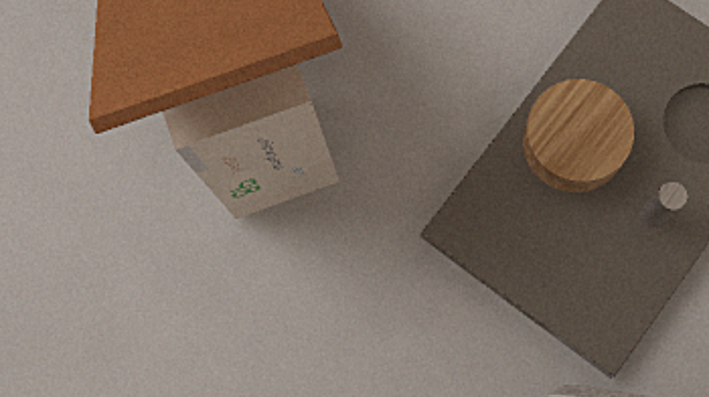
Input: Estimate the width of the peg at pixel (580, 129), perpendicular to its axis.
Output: about 3.7 cm
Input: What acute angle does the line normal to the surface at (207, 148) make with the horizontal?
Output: about 1 degree
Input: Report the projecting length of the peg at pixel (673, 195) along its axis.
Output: about 3.0 cm
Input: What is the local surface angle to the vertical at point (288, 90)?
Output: about 90 degrees
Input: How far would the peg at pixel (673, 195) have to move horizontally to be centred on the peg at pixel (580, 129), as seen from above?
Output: about 3.9 cm
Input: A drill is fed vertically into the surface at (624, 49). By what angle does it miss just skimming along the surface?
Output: about 90 degrees
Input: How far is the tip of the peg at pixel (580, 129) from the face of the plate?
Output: about 1.6 cm
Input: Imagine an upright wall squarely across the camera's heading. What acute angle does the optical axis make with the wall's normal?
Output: about 76 degrees
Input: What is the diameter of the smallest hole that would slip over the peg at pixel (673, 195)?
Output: about 0.9 cm
